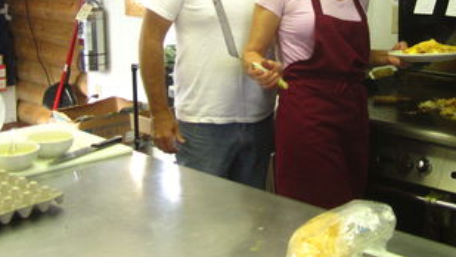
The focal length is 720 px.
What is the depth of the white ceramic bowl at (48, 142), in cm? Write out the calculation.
Opposite edges: (29, 141), (74, 137)
True span across the view ≈ 12.5 cm
Span in pixels = √((74 − 29)² + (141 − 137)²) = 45 px
Depth = focal length × true span / span in pixels = 720 × 12.5 / 45 = 200.0 cm
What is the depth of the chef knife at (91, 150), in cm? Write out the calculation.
Opposite edges: (51, 163), (123, 138)
True span across the view ≈ 21.8 cm
Span in pixels = √((123 − 51)² + (163 − 138)²) = 76 px
Depth = focal length × true span / span in pixels = 720 × 21.8 / 76 = 206.5 cm
